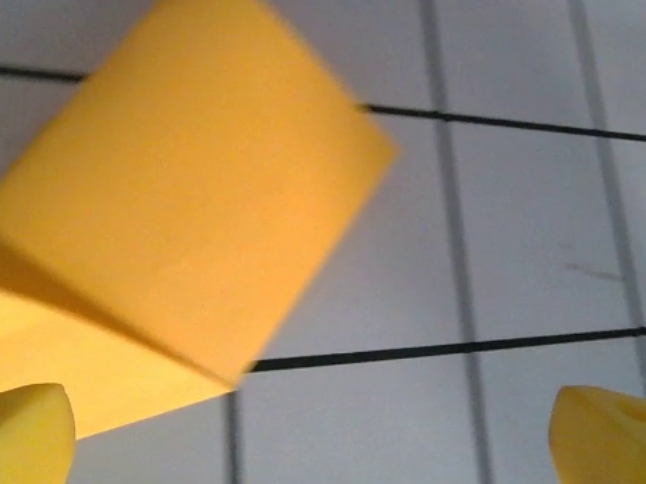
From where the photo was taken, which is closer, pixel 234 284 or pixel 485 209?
pixel 234 284

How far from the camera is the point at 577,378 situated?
24.8 cm

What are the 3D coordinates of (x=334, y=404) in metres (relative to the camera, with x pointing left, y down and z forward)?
(-0.004, 0.058, 0.200)

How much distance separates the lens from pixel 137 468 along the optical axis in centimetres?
17.0

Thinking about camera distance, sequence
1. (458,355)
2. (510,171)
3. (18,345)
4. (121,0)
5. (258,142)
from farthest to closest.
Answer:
(510,171) > (458,355) > (121,0) > (258,142) > (18,345)

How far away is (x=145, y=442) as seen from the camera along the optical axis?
0.173 m

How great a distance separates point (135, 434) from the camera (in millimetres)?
172

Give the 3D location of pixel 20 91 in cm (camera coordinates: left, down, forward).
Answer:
(10.0, -5.0, 17.4)

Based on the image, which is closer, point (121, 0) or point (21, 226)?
point (21, 226)

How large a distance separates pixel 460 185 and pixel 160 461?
159mm

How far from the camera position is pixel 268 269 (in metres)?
0.182

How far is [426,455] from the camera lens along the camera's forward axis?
0.212 m

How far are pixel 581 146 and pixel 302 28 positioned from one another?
15.3 cm

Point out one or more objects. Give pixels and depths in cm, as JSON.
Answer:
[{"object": "paper plane", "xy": [166, 195], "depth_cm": 16.1}]

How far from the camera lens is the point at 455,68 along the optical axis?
0.253 meters

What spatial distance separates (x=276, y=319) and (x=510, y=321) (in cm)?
10.9

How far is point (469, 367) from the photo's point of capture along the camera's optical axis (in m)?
0.226

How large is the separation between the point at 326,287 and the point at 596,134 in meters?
0.177
